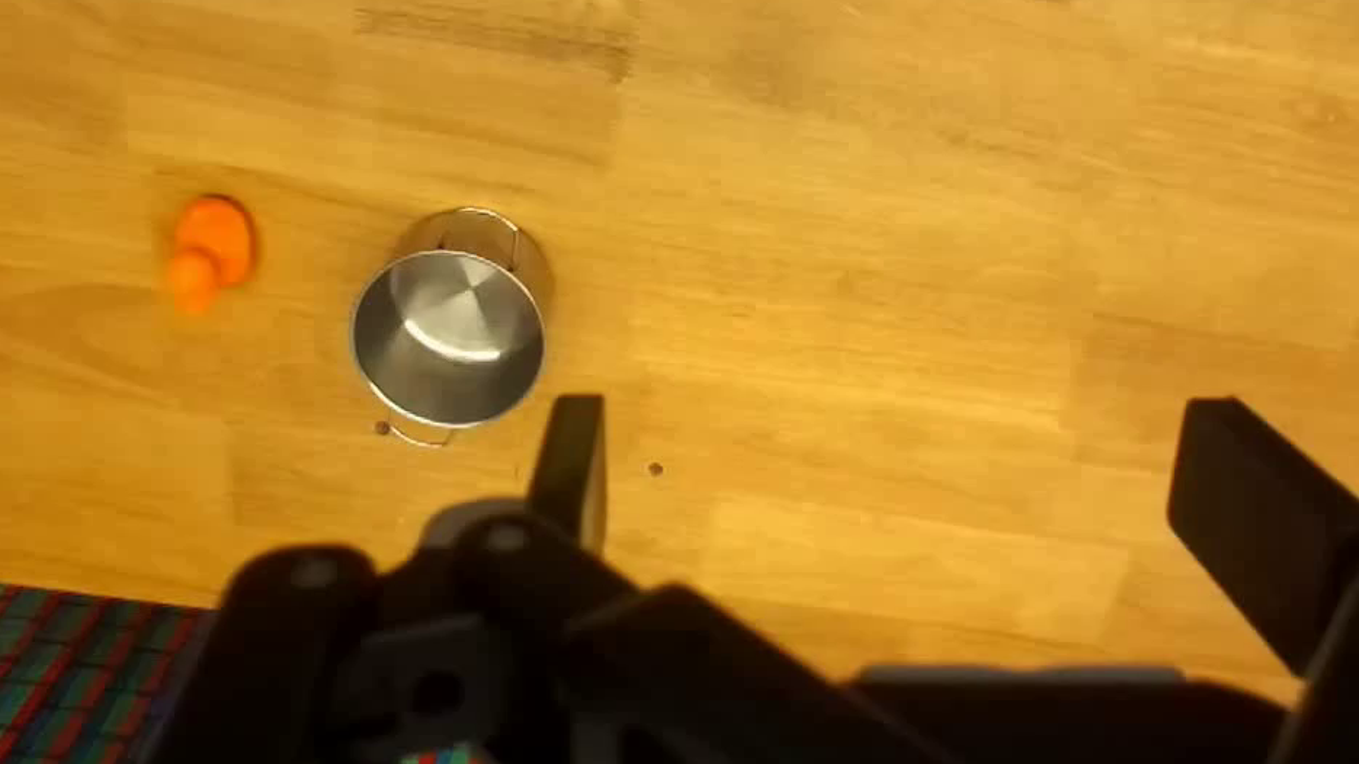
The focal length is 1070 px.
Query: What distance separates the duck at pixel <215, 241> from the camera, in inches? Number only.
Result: 20.9
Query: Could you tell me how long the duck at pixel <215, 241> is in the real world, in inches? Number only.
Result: 2.4
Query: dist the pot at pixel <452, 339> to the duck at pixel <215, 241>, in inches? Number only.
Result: 5.1
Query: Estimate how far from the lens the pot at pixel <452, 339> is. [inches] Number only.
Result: 23.0
